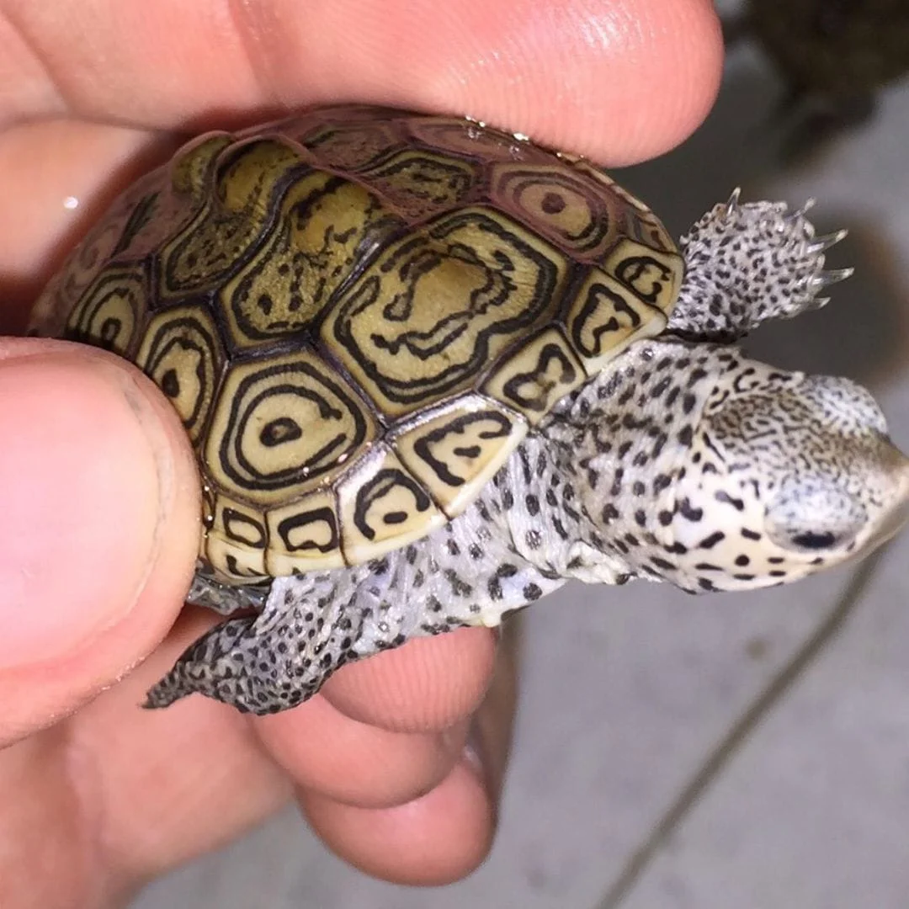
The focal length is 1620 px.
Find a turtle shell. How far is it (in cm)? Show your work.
Pixel: (360, 320)
Endpoints: (37, 329), (673, 252)
Size in the image = sqrt((673 - 37)^2 + (329 - 252)^2) = 641 px
Real size: about 3.0 cm
Distance from the camera = focal length * real size / size in the image = 1620 * 3.0 / 641 = 7.6 cm
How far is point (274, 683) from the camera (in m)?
0.08
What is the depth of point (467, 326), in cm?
7.4
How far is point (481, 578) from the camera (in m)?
0.08
